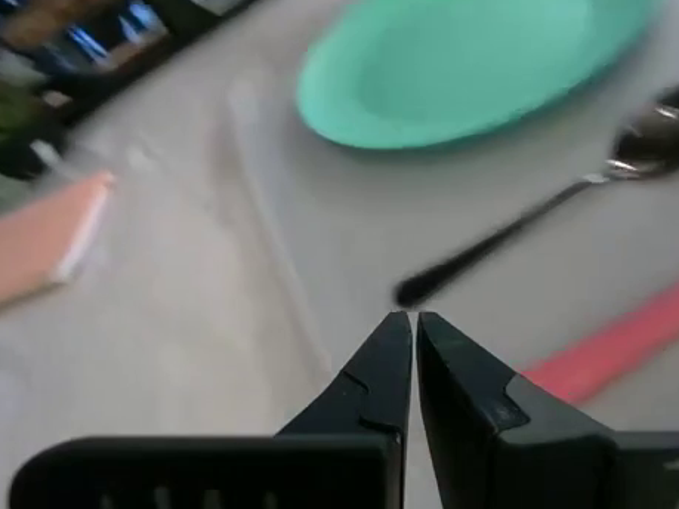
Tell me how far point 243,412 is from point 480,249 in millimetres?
138

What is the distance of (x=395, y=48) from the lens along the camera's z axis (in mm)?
363

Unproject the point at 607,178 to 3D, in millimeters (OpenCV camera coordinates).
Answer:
(124, -35, 213)

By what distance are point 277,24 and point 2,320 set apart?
1.249ft

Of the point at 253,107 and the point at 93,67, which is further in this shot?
the point at 93,67

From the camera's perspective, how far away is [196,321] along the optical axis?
0.291m

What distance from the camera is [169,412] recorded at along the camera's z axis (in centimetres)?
25.8

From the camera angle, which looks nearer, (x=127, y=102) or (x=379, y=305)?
(x=379, y=305)

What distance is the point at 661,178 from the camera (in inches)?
7.86

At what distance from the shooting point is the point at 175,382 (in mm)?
268

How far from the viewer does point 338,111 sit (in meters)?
0.338

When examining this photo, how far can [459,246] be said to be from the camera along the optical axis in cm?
23.1

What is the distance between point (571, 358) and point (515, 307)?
0.116ft

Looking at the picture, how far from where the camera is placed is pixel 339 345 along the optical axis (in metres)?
0.230

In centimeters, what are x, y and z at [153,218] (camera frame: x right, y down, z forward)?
(-14.7, -2.9, 39.2)

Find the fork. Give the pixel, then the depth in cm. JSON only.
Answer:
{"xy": [660, 326], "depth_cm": 15.9}

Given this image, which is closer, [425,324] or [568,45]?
[425,324]

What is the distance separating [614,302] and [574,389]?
41 mm
